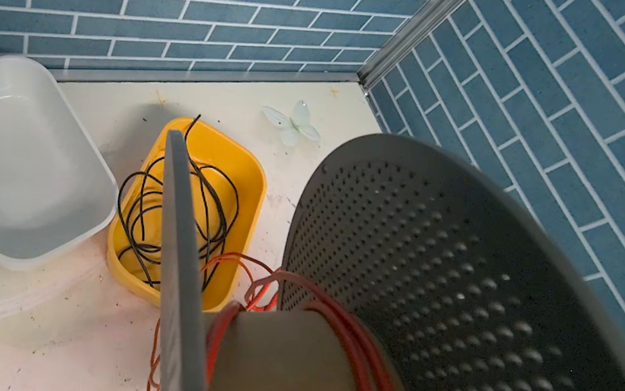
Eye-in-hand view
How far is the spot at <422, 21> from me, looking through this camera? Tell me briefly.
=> The spot at <422, 21> sits 909 millimetres from the camera.
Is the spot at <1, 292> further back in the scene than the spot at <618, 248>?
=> No
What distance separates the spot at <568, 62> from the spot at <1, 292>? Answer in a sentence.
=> The Euclidean distance from the spot at <568, 62> to the spot at <1, 292> measures 836 millimetres.
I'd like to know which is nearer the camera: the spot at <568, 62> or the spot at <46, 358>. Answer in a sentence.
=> Between the spot at <568, 62> and the spot at <46, 358>, the one more in the foreground is the spot at <46, 358>.
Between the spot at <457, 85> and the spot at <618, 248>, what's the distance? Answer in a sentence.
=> The actual distance between the spot at <457, 85> and the spot at <618, 248> is close to 328 millimetres.
